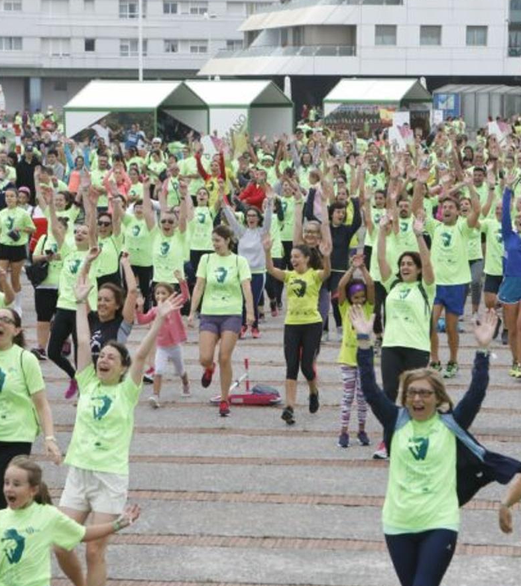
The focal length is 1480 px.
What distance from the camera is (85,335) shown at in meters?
9.33

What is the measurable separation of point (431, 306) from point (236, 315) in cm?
231

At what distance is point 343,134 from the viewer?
115 ft

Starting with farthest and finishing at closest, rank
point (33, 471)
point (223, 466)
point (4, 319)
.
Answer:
point (223, 466) → point (4, 319) → point (33, 471)

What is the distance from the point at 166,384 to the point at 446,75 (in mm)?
65518

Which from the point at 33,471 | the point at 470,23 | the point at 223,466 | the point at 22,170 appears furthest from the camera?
the point at 470,23

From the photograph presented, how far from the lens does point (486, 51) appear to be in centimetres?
7796

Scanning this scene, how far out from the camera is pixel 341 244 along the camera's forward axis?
16704 mm

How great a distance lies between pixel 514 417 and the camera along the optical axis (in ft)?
43.8

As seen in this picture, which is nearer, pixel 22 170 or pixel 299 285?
pixel 299 285

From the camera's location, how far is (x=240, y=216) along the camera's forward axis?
59.9 feet

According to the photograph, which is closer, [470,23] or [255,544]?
[255,544]

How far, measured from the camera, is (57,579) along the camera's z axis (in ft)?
29.7

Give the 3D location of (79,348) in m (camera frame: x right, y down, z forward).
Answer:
(-1.11, 0.34, 9.13)

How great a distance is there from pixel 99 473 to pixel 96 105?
29.6 m

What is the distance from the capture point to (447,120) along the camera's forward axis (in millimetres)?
46072

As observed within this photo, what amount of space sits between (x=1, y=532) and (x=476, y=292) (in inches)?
444

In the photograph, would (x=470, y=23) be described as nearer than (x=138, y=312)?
No

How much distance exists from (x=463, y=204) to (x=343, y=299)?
4.33 metres

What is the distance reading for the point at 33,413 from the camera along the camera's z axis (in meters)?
9.23

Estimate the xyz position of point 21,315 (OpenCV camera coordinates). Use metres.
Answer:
(-3.07, 0.29, 19.05)

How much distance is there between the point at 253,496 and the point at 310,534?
1015 mm

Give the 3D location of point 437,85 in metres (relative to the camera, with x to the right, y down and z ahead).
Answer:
(9.46, -11.05, 79.15)
